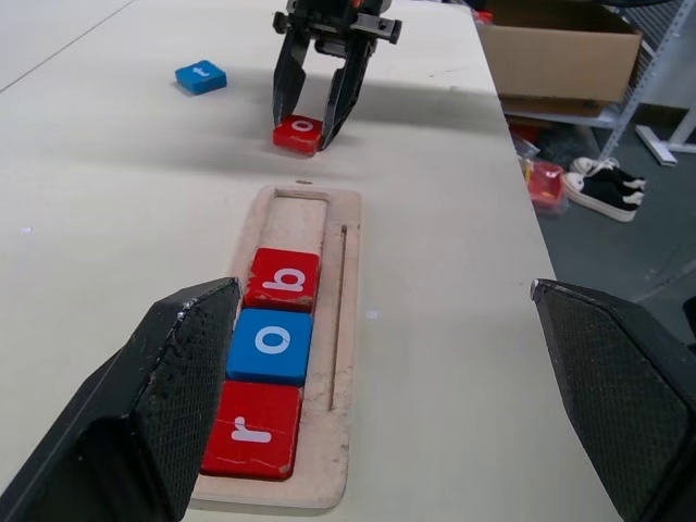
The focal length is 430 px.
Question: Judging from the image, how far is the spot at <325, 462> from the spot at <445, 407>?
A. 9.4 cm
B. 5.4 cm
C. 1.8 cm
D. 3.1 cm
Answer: B. 5.4 cm

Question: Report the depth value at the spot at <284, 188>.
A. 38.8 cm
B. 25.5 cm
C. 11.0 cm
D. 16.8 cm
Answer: B. 25.5 cm

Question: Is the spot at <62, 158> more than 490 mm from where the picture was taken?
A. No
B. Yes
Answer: A. No

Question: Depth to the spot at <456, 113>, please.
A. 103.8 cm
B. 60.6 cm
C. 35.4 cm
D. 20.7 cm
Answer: C. 35.4 cm

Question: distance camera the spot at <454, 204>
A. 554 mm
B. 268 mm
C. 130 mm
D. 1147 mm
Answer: B. 268 mm

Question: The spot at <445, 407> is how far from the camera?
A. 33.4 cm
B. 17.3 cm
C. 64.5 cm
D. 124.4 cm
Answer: B. 17.3 cm

